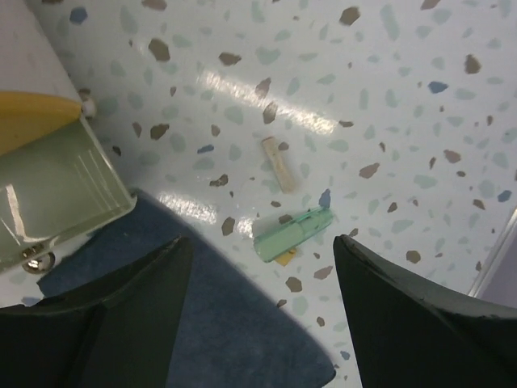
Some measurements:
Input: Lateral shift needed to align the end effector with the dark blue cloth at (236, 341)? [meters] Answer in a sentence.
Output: Laterally, the dark blue cloth at (236, 341) lies away from the gripper tips by 0.030 m left.
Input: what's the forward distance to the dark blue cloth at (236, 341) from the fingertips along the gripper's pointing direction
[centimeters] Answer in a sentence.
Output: The axial distance from the jaws to the dark blue cloth at (236, 341) is 2.0 cm.
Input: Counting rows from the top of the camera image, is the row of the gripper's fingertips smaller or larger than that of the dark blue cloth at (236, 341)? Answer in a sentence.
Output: The row number is smaller for the gripper's fingertips.
